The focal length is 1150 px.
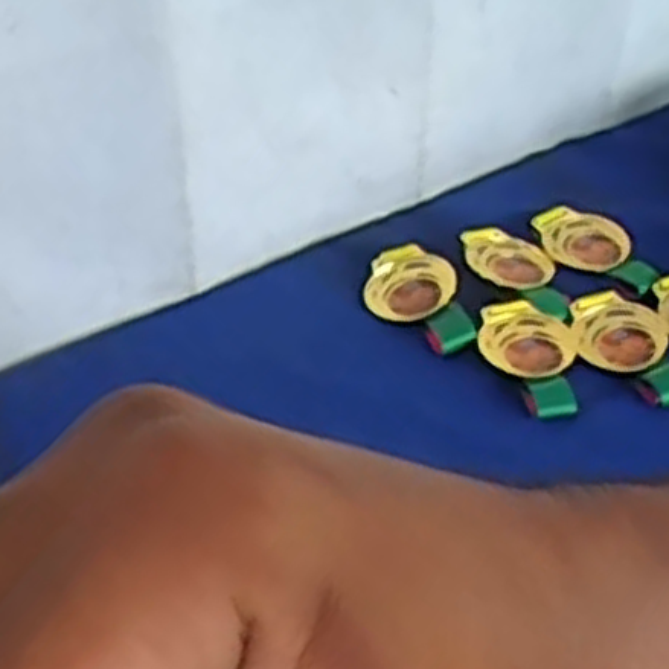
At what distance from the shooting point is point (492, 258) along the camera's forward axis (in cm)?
80.6

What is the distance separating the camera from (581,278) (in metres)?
0.79

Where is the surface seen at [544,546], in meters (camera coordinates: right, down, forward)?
(0.029, 0.029, 0.156)

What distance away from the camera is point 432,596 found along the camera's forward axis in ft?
0.45

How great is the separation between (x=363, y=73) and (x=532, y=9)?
0.17m

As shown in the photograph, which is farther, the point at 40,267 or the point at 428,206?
the point at 428,206

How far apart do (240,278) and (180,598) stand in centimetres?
69.1

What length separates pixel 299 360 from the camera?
0.77 m

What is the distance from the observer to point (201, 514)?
0.13m

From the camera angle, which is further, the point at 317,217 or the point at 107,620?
the point at 317,217

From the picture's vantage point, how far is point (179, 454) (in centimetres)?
13.5

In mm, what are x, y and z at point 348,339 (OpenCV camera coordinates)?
(10, 3, 771)

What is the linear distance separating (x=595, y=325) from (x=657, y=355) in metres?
0.05

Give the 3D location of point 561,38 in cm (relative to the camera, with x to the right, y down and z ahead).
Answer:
(18.2, -23.6, 91.4)

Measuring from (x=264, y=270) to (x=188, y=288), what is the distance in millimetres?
55

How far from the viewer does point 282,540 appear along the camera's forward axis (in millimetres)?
130

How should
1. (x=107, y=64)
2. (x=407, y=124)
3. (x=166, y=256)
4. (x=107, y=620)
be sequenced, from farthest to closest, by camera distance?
(x=407, y=124), (x=166, y=256), (x=107, y=64), (x=107, y=620)

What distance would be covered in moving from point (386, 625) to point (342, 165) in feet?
2.34

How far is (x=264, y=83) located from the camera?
74.6cm

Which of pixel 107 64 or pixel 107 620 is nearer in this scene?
pixel 107 620

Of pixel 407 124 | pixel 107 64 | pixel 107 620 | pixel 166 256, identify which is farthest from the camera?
pixel 407 124

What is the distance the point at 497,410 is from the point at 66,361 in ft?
0.91

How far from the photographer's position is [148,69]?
69.4cm
